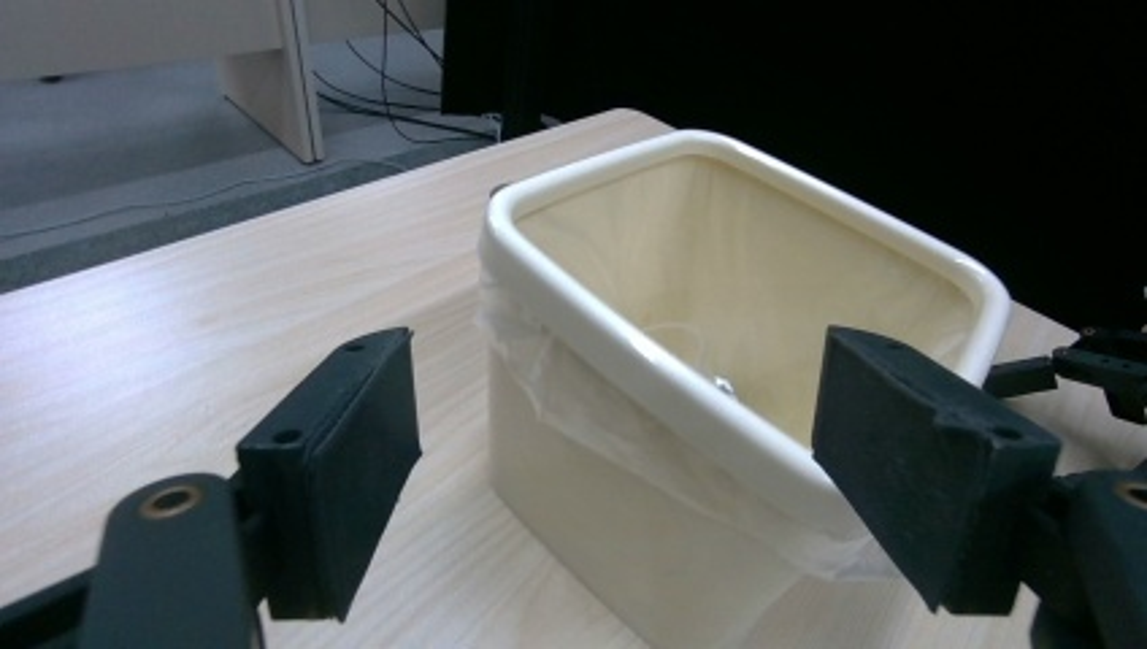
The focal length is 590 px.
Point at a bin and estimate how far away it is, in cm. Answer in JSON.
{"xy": [680, 258], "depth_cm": 32.6}
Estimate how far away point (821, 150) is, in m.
1.062
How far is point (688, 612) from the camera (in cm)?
21.9
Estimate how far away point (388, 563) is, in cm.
25.8
